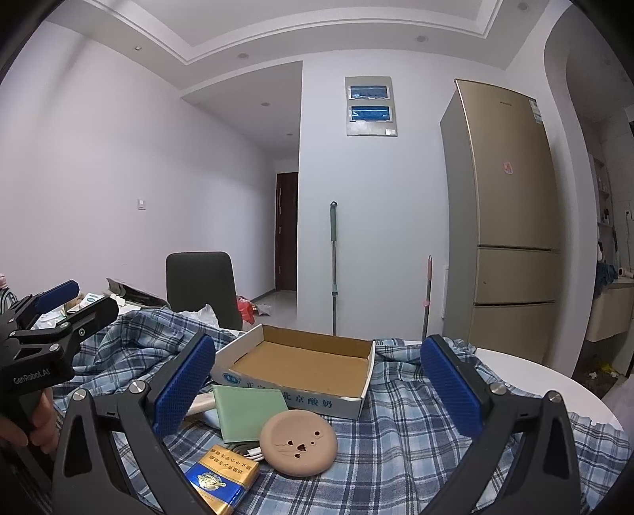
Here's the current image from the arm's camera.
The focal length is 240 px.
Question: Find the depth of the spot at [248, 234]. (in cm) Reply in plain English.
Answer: Estimated at 342.3 centimeters.

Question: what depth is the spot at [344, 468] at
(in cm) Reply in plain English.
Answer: Roughly 18.4 centimeters from the viewpoint.

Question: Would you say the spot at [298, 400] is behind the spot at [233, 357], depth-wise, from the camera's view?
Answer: No

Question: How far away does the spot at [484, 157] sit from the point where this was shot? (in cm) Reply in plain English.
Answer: Roughly 79.8 centimeters from the viewpoint.

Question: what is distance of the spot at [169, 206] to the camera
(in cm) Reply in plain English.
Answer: Somewhere near 189.3 centimeters.

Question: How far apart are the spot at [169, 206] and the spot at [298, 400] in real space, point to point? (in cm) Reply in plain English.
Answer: About 219.1 centimeters.

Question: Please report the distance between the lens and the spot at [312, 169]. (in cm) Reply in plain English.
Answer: Estimated at 148.6 centimeters.

